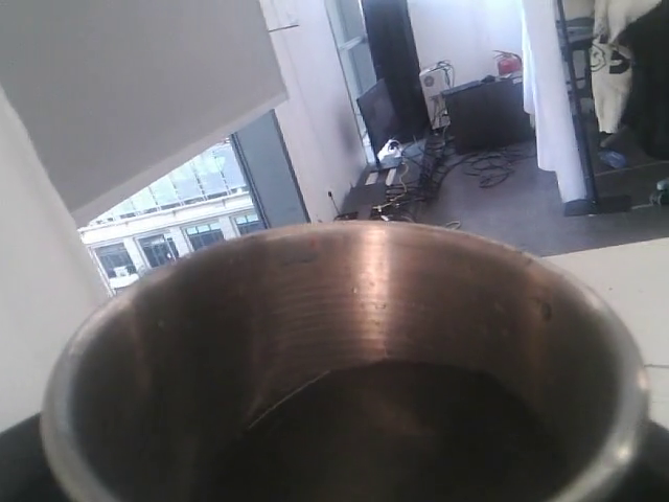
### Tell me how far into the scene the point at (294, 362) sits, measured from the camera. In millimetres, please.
About 129 millimetres from the camera.

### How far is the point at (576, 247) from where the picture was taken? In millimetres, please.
Depth: 1945 millimetres.

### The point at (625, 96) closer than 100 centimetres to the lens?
No.

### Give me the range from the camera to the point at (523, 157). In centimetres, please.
Looks like 302.1 centimetres.

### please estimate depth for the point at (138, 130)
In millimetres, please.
Maybe 1218 millimetres.

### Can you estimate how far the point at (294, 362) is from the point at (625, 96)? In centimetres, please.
roughly 214.7 centimetres

